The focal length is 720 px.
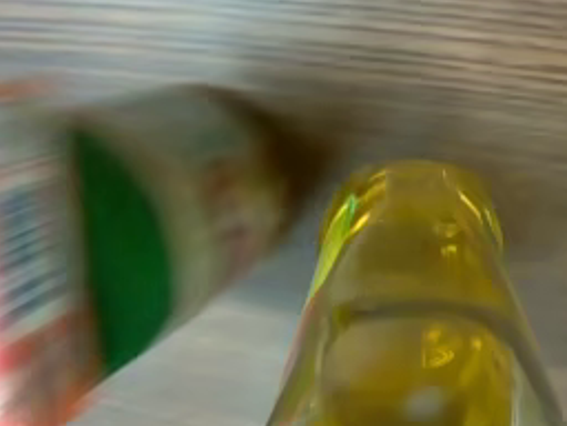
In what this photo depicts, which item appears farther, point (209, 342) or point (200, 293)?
point (209, 342)

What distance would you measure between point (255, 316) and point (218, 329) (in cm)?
1.7

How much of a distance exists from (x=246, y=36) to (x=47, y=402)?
119mm

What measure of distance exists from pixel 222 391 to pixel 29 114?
15.1cm

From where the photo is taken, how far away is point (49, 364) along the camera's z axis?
0.152 meters

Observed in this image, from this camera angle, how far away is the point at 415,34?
19.9 centimetres

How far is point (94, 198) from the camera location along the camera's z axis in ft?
0.528

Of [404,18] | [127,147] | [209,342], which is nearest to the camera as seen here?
[127,147]

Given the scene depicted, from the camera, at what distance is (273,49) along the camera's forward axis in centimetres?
21.9

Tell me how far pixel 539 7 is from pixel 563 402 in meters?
0.118

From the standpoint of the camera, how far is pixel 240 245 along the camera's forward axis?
20.4 cm

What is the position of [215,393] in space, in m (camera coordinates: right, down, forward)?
(-0.024, 0.066, 0.268)

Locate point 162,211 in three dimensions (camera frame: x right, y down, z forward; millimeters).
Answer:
(-27, 0, 175)

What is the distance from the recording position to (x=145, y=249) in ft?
0.553

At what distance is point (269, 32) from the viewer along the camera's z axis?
0.716 ft

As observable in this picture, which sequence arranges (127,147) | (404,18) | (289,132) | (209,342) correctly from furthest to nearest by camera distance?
(209,342) > (289,132) > (404,18) > (127,147)

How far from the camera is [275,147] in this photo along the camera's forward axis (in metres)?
0.228

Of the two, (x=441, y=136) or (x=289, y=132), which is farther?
(x=289, y=132)

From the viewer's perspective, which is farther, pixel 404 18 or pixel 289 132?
pixel 289 132

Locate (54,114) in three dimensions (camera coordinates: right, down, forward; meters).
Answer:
(-0.044, -0.019, 0.152)

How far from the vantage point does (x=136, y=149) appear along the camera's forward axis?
17.8 centimetres

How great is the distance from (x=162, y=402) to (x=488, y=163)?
0.157m

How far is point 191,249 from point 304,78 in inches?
2.63
